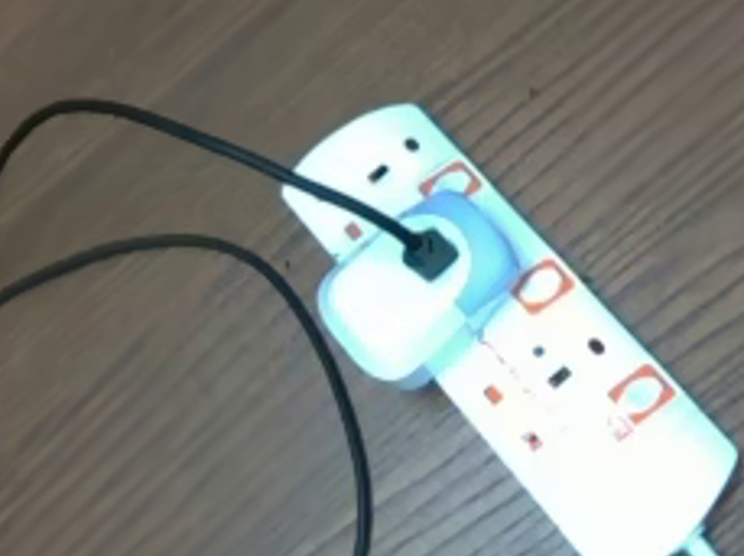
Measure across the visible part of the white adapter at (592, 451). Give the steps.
Real size ≈ 6.5 cm
Endpoints: (538, 502), (672, 378)
Apparent size = √((672 - 538)² + (502 - 378)²) = 183 px
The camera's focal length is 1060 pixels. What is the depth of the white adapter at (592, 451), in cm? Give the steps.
Depth = focal length × real size / apparent size = 1060 × 6.5 / 183 = 37.7 cm
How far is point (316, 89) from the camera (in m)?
0.46
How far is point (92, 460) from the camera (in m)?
0.46
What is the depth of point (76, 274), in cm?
47.9
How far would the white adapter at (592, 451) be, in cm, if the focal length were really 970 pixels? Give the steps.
Depth = focal length × real size / apparent size = 970 × 6.5 / 183 = 34.5 cm
